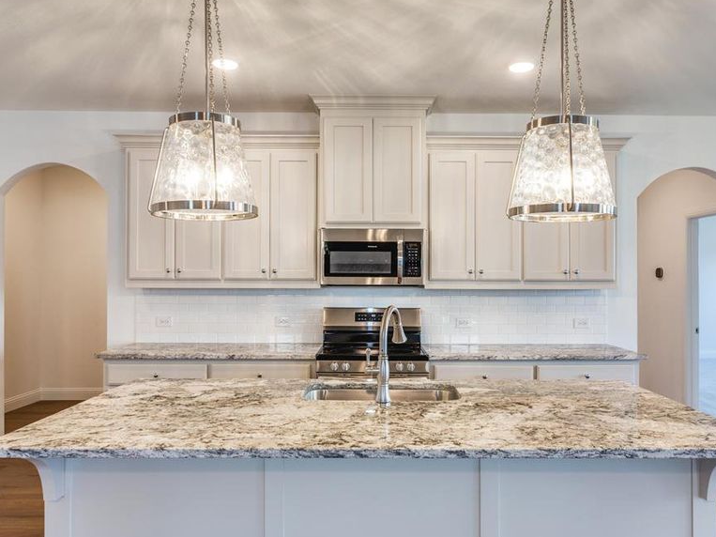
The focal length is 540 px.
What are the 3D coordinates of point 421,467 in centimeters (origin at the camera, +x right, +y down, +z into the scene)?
(21, 64, 174)

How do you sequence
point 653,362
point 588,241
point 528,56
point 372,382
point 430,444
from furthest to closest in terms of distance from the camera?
point 653,362
point 588,241
point 528,56
point 372,382
point 430,444

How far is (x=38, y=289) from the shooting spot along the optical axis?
6.14 metres

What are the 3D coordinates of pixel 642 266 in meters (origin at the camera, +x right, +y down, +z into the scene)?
(3.18, -0.03, 5.92)

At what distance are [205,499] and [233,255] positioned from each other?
244 centimetres

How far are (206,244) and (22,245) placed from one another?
120 inches

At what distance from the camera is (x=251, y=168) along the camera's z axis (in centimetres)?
403

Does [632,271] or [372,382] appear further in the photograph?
[632,271]

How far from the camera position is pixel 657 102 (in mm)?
3871

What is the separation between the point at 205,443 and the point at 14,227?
5.27 metres

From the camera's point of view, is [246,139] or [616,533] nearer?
[616,533]

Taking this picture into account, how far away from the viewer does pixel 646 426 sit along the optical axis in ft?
5.54

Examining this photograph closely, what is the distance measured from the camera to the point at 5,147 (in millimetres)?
4297

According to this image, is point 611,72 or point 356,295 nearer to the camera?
point 611,72

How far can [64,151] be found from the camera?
4312 mm

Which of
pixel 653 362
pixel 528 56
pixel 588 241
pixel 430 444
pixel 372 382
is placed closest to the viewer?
pixel 430 444

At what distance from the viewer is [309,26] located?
2799mm

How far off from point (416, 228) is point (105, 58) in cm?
223

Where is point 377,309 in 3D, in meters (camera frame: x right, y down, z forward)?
(0.16, 0.32, 4.20)

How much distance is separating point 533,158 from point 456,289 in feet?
8.09

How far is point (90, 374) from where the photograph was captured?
616 cm

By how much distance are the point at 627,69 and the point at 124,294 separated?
3.92 m

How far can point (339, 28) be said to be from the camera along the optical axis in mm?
2811
